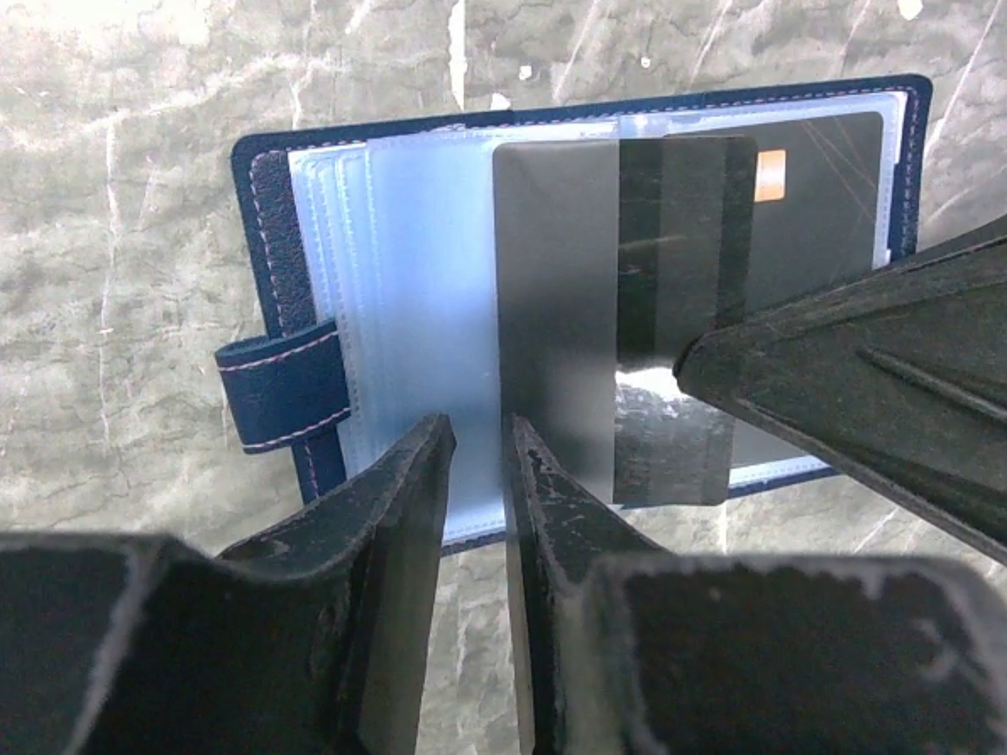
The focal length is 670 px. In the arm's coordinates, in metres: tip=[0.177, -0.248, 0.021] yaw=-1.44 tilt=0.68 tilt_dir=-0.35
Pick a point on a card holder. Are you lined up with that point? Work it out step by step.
Card holder: at (383, 247)
Going straight down, the gripper lands at: (489, 419)
Offset right in the picture ~ -0.024 m
Offset up in the picture ~ 0.041 m
Picture right, in the arm's axes = (cos(yaw), sin(yaw)) = (cos(-1.44), sin(-1.44)) = (0.130, -0.991)
Picture up, in the arm's axes = (-sin(yaw), cos(yaw)) = (0.991, 0.130)
Move = offset right * picture right + offset up * picture up = -0.024 * (0.130, -0.991) + 0.041 * (0.991, 0.130) = (0.038, 0.029) m
New position = tip + move = (0.177, -0.248) + (0.038, 0.029) = (0.215, -0.219) m
Length of the move = sqrt(0.038**2 + 0.029**2) = 0.048 m
Lined up (within 0.02 m)? 0.048 >= 0.02, so no
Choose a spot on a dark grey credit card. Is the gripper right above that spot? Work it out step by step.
Dark grey credit card: at (552, 315)
Going straight down, the gripper lands at: (489, 419)
Offset right in the picture ~ 0.014 m
Offset up in the picture ~ 0.024 m
Picture right, in the arm's axes = (cos(yaw), sin(yaw)) = (cos(-1.44), sin(-1.44)) = (0.130, -0.991)
Picture up, in the arm's axes = (-sin(yaw), cos(yaw)) = (0.991, 0.130)
Move = offset right * picture right + offset up * picture up = 0.014 * (0.130, -0.991) + 0.024 * (0.991, 0.130) = (0.026, -0.011) m
New position = tip + move = (0.177, -0.248) + (0.026, -0.011) = (0.203, -0.259) m
Length of the move = sqrt(0.026**2 + (-0.011)**2) = 0.028 m
Lined up (within 0.02 m)? 0.028 >= 0.02, so no
